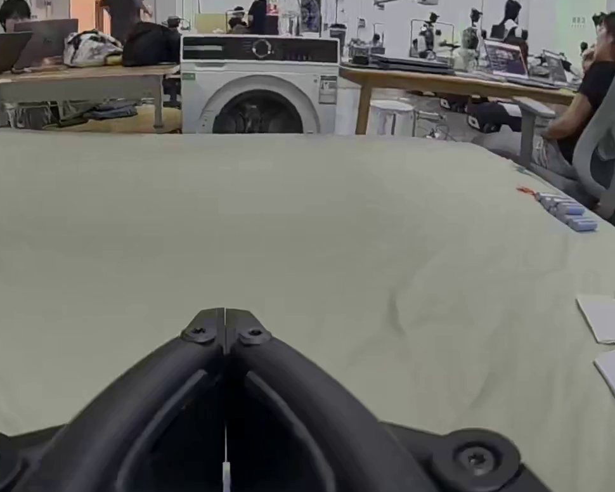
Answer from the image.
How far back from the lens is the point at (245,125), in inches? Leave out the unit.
51.0
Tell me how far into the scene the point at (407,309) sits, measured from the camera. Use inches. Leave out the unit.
15.2
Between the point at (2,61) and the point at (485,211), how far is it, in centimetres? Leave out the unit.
168.5
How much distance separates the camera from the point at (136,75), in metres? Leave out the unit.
0.970
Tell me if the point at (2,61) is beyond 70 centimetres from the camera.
Yes
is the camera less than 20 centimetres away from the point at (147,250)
No
